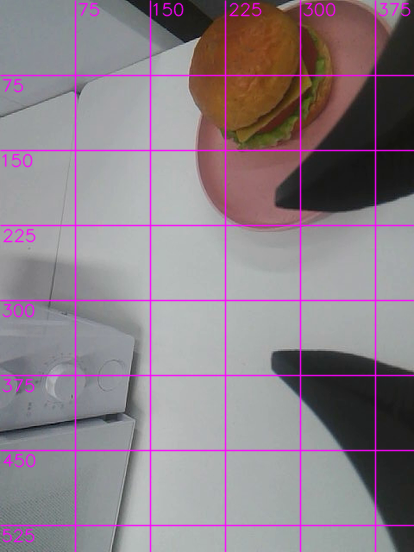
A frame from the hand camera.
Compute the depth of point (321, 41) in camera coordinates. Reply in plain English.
Its depth is about 36.2 centimeters.
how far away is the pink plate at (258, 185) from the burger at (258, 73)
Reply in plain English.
About 10.6 centimeters.
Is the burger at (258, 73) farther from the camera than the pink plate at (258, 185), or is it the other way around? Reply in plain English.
The pink plate is further.
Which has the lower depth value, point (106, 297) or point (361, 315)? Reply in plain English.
Point (361, 315) is in front.
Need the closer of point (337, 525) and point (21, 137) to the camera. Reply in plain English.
It's point (337, 525).
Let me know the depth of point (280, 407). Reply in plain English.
39.5 centimeters from the camera.
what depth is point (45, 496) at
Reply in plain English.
44.4 centimeters from the camera.
